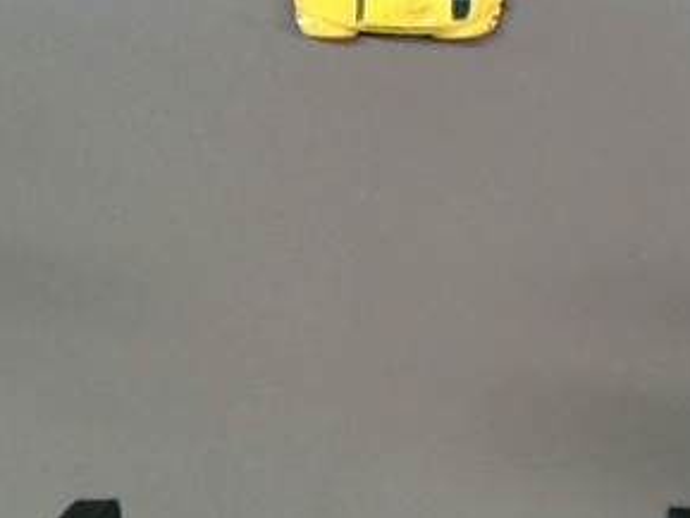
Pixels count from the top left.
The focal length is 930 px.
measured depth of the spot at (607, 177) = 48.4 centimetres
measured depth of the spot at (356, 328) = 53.3 centimetres
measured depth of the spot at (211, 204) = 52.7 centimetres
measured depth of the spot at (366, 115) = 49.9 centimetres
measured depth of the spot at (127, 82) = 51.6 centimetres
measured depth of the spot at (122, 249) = 54.4 centimetres
